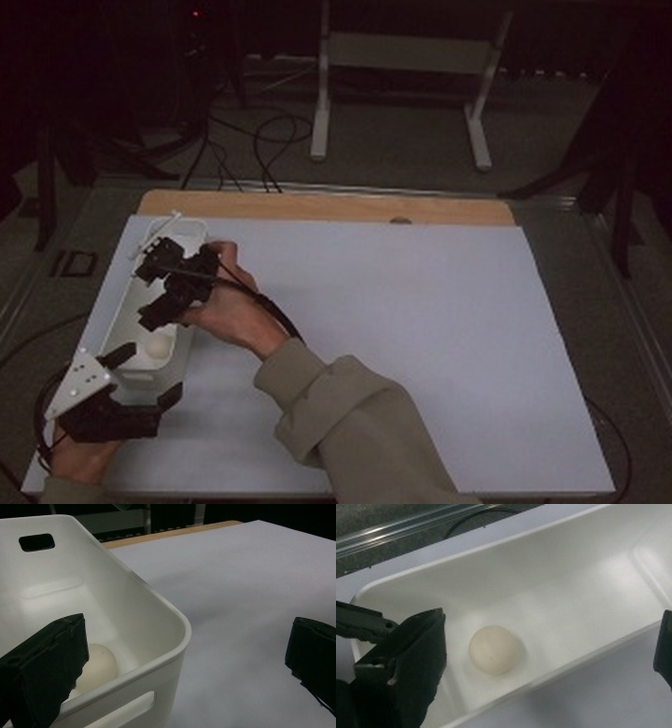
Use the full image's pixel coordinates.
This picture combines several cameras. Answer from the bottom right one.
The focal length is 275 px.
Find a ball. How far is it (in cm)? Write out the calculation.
Position in the image: (493, 649)
Endpoints: (476, 632), (512, 668)
Apparent span = √((512 - 476)² + (668 - 632)²) = 51 px
Real span ≈ 4.6 cm
Depth = focal length · real span / apparent span = 275 · 4.6 / 51 = 24.8 cm
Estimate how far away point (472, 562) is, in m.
0.189
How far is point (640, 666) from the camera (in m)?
0.250
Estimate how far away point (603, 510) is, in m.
0.204
